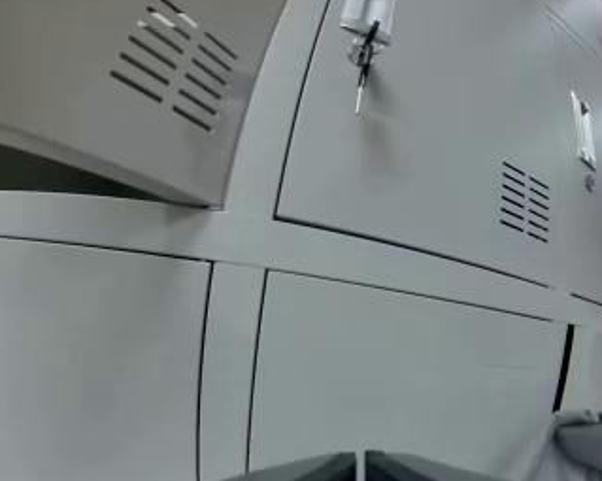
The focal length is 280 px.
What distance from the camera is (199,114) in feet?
0.53

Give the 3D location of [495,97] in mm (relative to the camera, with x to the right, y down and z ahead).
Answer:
(173, -148, 231)

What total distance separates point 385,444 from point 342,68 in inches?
10.73

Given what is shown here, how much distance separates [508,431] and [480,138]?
0.26 m

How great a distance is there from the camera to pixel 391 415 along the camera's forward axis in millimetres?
159

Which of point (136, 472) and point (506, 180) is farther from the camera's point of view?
point (506, 180)

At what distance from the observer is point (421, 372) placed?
0.553ft

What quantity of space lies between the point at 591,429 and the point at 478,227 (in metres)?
0.18

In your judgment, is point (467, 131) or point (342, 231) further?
point (467, 131)

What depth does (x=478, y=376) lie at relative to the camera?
0.17 metres

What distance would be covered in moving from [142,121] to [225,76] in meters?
0.06

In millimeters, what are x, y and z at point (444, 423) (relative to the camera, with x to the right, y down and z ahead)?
(104, 133, 162)

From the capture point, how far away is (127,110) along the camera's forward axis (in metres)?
0.13

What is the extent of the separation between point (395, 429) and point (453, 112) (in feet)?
0.83

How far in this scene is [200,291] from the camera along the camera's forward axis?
16.1cm

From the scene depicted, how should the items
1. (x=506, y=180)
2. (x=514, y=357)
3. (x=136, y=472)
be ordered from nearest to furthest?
(x=136, y=472) < (x=514, y=357) < (x=506, y=180)

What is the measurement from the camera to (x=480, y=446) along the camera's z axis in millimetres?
161

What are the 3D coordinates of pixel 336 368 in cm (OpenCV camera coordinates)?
(2.1, 7.9, 16.2)

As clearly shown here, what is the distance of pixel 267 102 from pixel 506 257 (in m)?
0.21

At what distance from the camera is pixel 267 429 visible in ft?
0.49

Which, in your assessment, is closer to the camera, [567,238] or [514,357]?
[514,357]

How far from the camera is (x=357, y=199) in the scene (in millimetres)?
186

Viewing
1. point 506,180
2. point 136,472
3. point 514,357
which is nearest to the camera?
point 136,472
